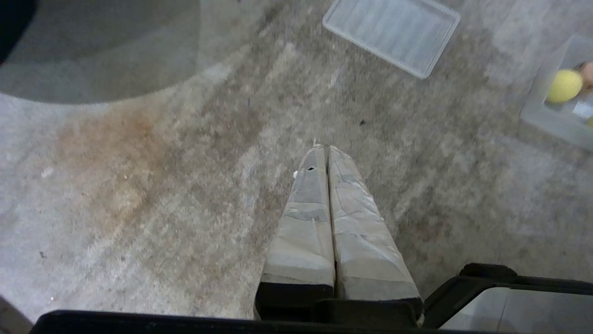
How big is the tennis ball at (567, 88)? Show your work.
Physical span ≈ 5.1 cm
Endpoints: (552, 83), (578, 92)
Span in the image = √((578 - 552)² + (92 - 83)²) = 28 px
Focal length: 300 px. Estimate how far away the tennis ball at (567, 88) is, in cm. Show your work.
Distance = focal length × physical span / span in the image = 300 × 5.1 / 28 = 54.6 cm
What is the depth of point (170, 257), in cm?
59.9
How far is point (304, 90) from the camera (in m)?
0.654
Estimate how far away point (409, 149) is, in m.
0.630
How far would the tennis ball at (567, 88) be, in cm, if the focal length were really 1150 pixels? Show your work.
Distance = focal length × physical span / span in the image = 1150 × 5.1 / 28 = 209.5 cm
